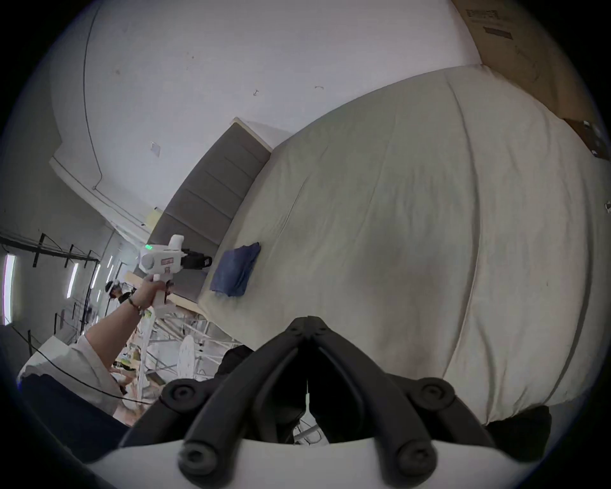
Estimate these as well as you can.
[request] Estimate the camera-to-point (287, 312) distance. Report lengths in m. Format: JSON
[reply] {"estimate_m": 0.366}
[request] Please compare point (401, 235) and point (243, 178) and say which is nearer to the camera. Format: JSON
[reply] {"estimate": "point (401, 235)"}
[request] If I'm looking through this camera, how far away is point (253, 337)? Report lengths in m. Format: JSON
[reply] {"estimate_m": 0.395}
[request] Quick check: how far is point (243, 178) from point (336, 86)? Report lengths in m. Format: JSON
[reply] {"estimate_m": 0.789}
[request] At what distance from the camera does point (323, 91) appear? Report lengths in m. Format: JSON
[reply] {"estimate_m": 0.782}
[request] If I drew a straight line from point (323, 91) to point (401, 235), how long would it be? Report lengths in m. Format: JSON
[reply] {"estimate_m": 0.991}
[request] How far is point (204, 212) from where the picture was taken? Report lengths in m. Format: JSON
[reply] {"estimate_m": 0.864}
